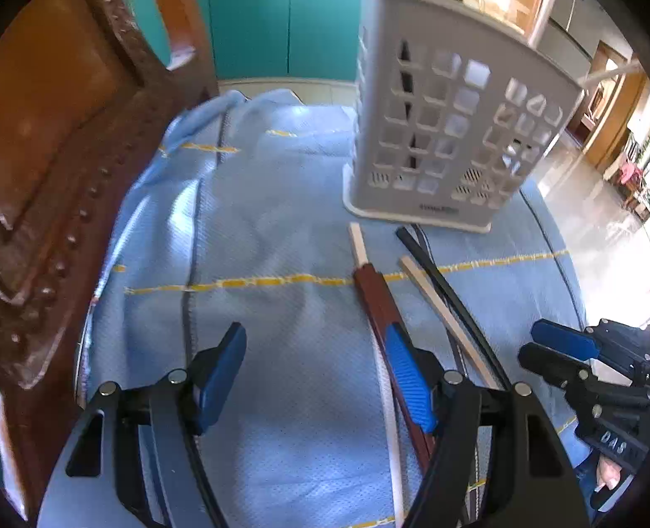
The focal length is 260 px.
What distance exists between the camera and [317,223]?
178mm

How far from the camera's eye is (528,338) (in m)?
0.146

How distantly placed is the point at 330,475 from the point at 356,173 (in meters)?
0.183

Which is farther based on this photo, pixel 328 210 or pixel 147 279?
pixel 328 210

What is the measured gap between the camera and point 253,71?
3.643 feet

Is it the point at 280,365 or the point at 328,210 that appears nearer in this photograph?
the point at 280,365

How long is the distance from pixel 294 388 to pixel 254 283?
0.065m

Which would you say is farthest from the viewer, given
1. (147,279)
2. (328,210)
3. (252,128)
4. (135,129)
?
(252,128)

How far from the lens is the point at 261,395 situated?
12.1 cm

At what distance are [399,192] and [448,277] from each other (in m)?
0.070

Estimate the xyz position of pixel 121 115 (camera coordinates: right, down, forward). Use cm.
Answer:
(-11.4, -8.4, 9.1)

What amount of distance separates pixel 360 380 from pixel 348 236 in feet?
0.311

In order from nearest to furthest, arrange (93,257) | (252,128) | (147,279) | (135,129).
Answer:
(93,257), (135,129), (147,279), (252,128)

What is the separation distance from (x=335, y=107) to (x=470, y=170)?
0.188m

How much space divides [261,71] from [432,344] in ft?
5.097

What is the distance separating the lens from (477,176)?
144 millimetres

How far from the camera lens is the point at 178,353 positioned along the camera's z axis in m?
0.123

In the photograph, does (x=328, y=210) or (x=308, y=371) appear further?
(x=328, y=210)

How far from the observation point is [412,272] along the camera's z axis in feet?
0.545

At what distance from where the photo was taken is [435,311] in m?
0.155

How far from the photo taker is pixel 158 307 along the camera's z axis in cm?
12.5

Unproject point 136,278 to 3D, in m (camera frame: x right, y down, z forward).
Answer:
(-0.121, 0.010, 0.134)

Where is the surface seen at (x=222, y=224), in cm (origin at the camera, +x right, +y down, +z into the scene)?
(-7.1, -2.7, 16.6)
